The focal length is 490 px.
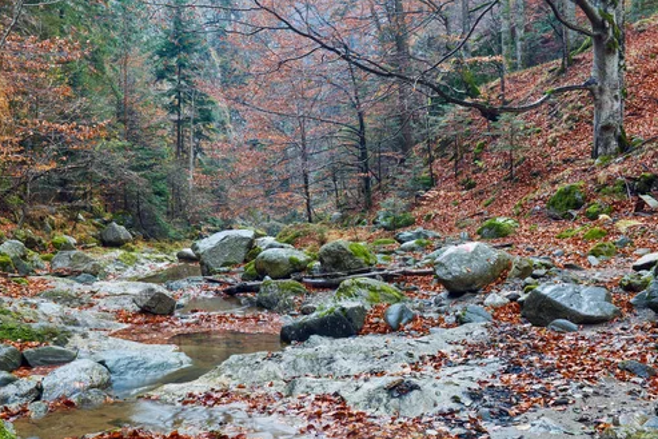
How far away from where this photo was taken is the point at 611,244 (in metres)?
9.20

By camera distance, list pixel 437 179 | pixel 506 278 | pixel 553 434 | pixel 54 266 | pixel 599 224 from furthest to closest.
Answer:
pixel 437 179 → pixel 54 266 → pixel 599 224 → pixel 506 278 → pixel 553 434

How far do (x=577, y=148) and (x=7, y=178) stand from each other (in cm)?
1788

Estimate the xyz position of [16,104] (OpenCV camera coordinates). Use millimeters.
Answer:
(-9856, -3620, 15265)

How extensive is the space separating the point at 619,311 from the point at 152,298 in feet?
28.0

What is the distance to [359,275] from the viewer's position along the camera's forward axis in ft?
35.8

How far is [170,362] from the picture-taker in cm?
689

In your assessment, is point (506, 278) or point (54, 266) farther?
point (54, 266)

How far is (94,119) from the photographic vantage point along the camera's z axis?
54.9 ft

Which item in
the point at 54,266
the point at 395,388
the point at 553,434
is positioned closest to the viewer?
the point at 553,434

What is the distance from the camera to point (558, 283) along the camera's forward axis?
7043 millimetres

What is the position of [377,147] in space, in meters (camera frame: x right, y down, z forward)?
(2.18, -3.28, 22.27)

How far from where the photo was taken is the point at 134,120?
25.0 meters

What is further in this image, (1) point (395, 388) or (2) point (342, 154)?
(2) point (342, 154)

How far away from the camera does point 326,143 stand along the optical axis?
2669cm

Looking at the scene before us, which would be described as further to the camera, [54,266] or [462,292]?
[54,266]

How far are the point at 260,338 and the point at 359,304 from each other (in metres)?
1.80

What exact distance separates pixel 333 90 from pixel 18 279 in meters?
15.8

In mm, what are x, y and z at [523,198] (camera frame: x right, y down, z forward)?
(5744, -628, 14491)

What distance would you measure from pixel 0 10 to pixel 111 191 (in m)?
8.90

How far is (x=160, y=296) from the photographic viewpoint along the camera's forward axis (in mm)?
10369

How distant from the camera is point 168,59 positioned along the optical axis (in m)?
30.0

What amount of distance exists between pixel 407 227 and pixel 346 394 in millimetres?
12927
